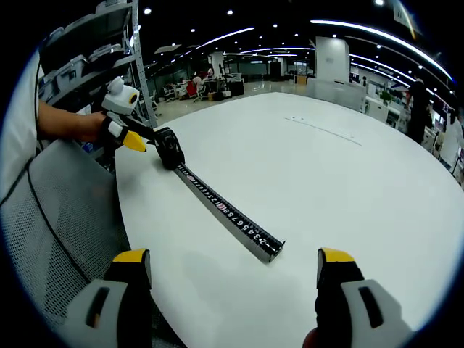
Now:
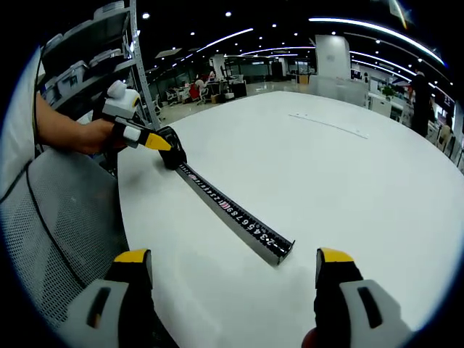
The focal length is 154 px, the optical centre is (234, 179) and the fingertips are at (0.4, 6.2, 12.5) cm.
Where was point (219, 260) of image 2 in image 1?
[216, 258]
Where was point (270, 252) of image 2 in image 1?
[263, 251]
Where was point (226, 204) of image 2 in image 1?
[223, 205]
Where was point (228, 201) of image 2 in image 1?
[225, 202]
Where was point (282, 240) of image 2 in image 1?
[273, 240]
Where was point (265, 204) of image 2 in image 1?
[259, 206]
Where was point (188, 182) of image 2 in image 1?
[187, 183]
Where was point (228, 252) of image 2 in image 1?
[225, 251]
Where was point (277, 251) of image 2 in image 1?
[269, 250]
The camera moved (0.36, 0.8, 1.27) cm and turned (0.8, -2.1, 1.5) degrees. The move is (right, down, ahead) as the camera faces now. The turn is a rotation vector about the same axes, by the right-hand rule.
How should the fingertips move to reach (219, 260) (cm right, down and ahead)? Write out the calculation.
In image 1: (216, 258)
Lens distortion: small
With the camera's turn undone = (216, 258) rotated by (-0.8, 2.1, -1.5) degrees = (224, 261)
Disparity in x = 224 - 219 = 5 px, too small to triangulate
Depth ~ 15.2 cm
Right of the camera ~ -1.7 cm
Down from the camera ~ 9.0 cm
Offset = (right, down, depth) - fingertips = (-1.7, 9.0, 15.2) - (0.4, 6.2, 12.5) = (-2.1, 2.8, 2.7) cm
If I closed now, would that point be between the fingertips? no
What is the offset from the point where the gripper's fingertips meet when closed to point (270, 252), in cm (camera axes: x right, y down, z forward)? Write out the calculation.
In image 1: (263, 251)
Lens distortion: small
With the camera's turn undone = (263, 251) rotated by (-0.8, 2.1, -1.5) degrees = (271, 253)
Disparity in x = 271 - 270 = 1 px, too small to triangulate
Depth ~ 13.7 cm
Right of the camera ~ 3.6 cm
Down from the camera ~ 7.3 cm
Offset = (right, down, depth) - fingertips = (3.6, 7.3, 13.7) - (0.4, 6.2, 12.5) = (3.2, 1.1, 1.2) cm
If I closed now, would that point be between the fingertips? maybe
